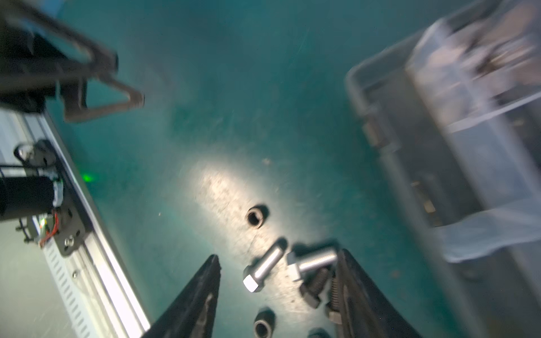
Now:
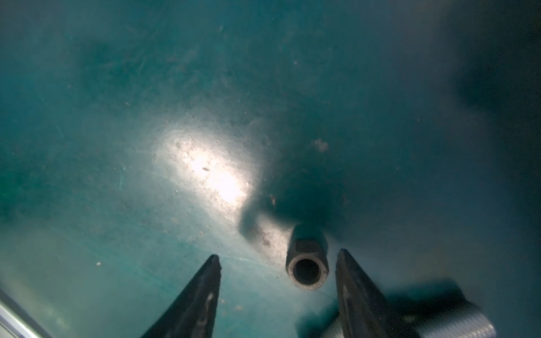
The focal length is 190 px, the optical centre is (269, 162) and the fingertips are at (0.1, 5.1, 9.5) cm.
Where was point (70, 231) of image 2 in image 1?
[150, 195]
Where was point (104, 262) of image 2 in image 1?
[162, 213]
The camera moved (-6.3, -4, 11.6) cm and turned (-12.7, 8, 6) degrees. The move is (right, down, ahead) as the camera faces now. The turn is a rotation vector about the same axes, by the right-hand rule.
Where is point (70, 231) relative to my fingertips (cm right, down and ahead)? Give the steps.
Same point in image 1: (150, 195)
Lens distortion: small
Corrected for the turn = (150, 195) rotated by (12.7, -8, -6) degrees = (115, 168)
Parallax in y = 168 - 231 = -63 px
Pixels from centre = 168 - 162 = 6 px
Depth = (focal length * move down - pixels from centre * move ahead) / parallax = (190 * (-4) - 6 * 11.6) / (-63) = (-760 - 69.6) / (-63) = -829.6 / (-63) = 13.2 cm
Right of the camera: about -13.9 cm
Down from the camera: about 4.5 cm
Offset = (right, down, depth) - fingertips = (-13.9, 4.5, 13.2) - (0.1, 5.1, 9.5) = (-14.0, -0.6, 3.7) cm
Between the fingers? no
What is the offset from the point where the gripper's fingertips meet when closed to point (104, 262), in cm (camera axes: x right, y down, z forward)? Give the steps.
Same point in image 1: (162, 213)
Lens distortion: small
Corrected for the turn = (162, 213) rotated by (12.7, -8, -6) degrees = (134, 185)
Parallax in y = 185 - 262 = -77 px
Pixels from centre = 185 - 162 = 23 px
Depth = (focal length * move down - pixels from centre * move ahead) / parallax = (190 * (-4) - 23 * 11.6) / (-77) = (-760 - 266.8) / (-77) = -1026.8 / (-77) = 13.3 cm
Right of the camera: about -11.6 cm
Down from the camera: about 6.6 cm
Offset = (right, down, depth) - fingertips = (-11.6, 6.6, 13.3) - (0.1, 5.1, 9.5) = (-11.7, 1.5, 3.8) cm
Between the fingers? no
